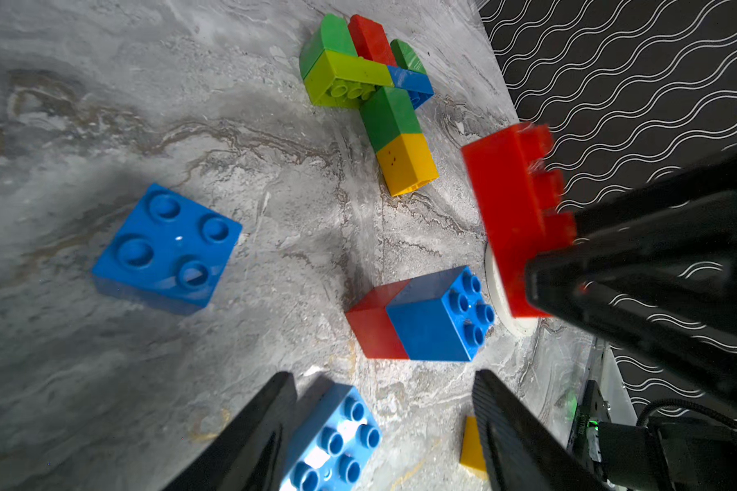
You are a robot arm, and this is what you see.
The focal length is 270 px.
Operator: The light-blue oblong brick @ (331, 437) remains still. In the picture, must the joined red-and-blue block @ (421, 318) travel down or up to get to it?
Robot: down
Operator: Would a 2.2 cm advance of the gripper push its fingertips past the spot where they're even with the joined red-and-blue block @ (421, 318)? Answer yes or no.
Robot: no
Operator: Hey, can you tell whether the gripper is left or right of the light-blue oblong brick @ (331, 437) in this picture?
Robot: right
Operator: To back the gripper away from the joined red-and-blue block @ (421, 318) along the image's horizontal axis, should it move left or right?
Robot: left
